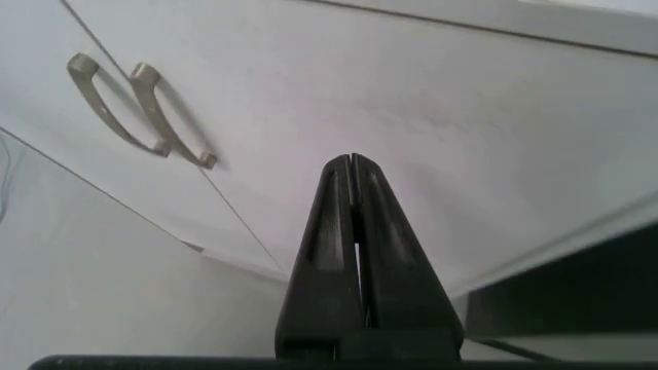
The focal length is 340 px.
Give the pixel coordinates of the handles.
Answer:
[155, 111]

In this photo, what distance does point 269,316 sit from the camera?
2.887 ft
